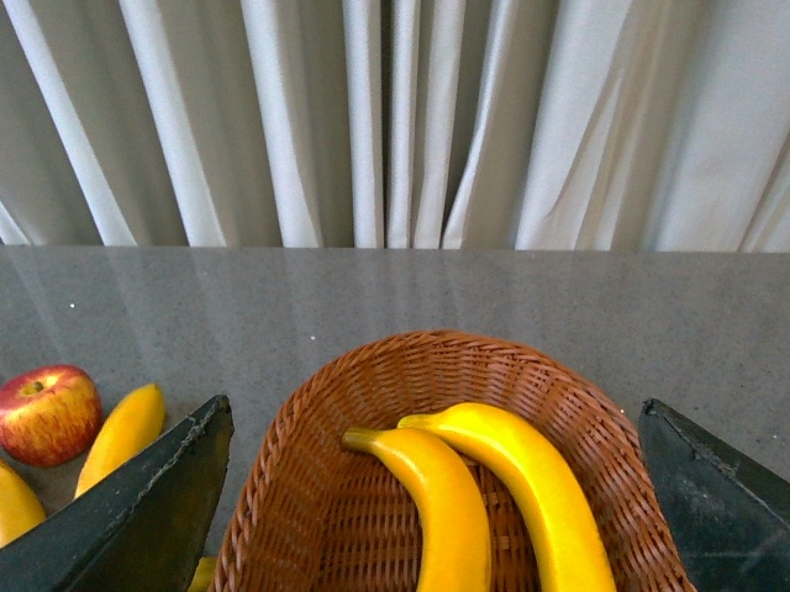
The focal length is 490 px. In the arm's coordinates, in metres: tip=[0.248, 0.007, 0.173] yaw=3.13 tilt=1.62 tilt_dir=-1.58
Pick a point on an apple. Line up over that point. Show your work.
Apple: at (51, 406)
Where the gripper would land: below the picture
Offset right in the picture ~ -0.264 m
Offset up in the picture ~ 0.202 m
Picture right, in the arm's axes = (cos(yaw), sin(yaw)) = (cos(3.13), sin(3.13)) = (-1.000, 0.012)
Picture up, in the arm's axes = (-sin(yaw), cos(yaw)) = (-0.012, -1.000)
Move = offset right * picture right + offset up * picture up = -0.264 * (-1.000, 0.012) + 0.202 * (-0.012, -1.000) = (0.262, -0.205) m
Target = tip + move = (0.248, 0.007) + (0.262, -0.205) = (0.510, -0.198) m
Distance to move = sqrt(0.262**2 + (-0.205)**2) = 0.333 m
Lined up to begin with (within 0.02 m)? 0.333 >= 0.02, so no
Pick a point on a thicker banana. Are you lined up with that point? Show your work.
Thicker banana: at (132, 426)
Where the gripper would land: below the picture
Offset right in the picture ~ -0.207 m
Offset up in the picture ~ 0.201 m
Picture right, in the arm's axes = (cos(yaw), sin(yaw)) = (cos(3.13), sin(3.13)) = (-1.000, 0.012)
Picture up, in the arm's axes = (-sin(yaw), cos(yaw)) = (-0.012, -1.000)
Move = offset right * picture right + offset up * picture up = -0.207 * (-1.000, 0.012) + 0.201 * (-0.012, -1.000) = (0.205, -0.203) m
Target = tip + move = (0.248, 0.007) + (0.205, -0.203) = (0.453, -0.196) m
Distance to move = sqrt(0.205**2 + (-0.203)**2) = 0.289 m
Lined up (within 0.02 m)? 0.289 >= 0.02, so no
